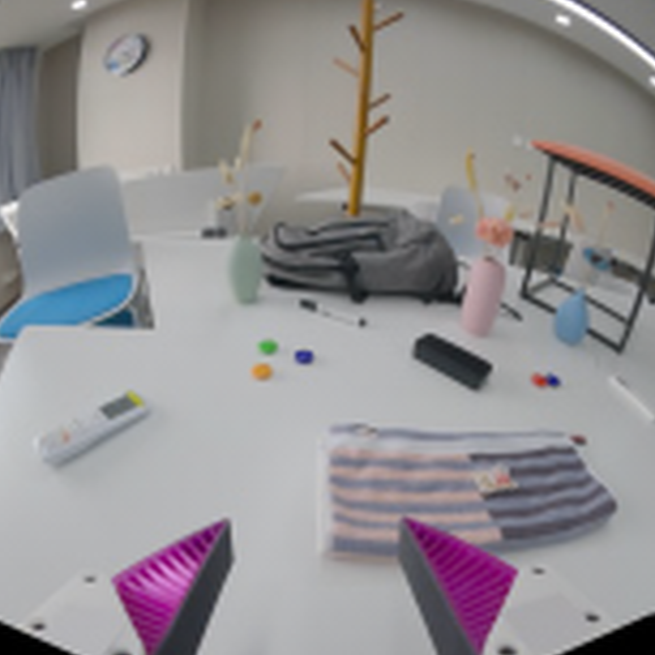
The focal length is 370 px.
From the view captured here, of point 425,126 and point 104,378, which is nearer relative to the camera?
point 104,378

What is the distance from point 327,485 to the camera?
35.9 cm

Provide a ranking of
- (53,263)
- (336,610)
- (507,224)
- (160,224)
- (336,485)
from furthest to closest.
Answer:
(160,224)
(53,263)
(507,224)
(336,485)
(336,610)

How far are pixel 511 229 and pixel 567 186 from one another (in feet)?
8.896

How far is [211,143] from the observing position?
2.560 m

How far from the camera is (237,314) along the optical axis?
723mm

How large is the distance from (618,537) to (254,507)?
0.443 m

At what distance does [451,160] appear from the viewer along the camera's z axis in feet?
8.320

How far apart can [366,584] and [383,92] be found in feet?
9.476

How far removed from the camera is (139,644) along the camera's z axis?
0.054 metres

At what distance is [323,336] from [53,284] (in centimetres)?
95.2

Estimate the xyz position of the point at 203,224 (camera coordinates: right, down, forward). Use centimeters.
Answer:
(-56.2, -48.9, 162.2)

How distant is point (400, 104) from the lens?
237.2 centimetres

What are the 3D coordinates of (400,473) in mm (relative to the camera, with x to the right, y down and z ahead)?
(81, 156, 381)

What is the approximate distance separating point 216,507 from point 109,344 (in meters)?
0.414

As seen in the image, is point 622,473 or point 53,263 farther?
point 53,263

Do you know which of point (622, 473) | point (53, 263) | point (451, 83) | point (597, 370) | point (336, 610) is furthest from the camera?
point (451, 83)

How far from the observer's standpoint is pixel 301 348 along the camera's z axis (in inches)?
24.53

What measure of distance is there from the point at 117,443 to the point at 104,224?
3.007ft

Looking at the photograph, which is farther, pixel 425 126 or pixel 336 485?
pixel 425 126

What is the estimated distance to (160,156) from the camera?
2.216 meters

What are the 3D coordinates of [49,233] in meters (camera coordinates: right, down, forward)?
(-0.882, -0.346, 0.928)

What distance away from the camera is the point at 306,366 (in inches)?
22.70
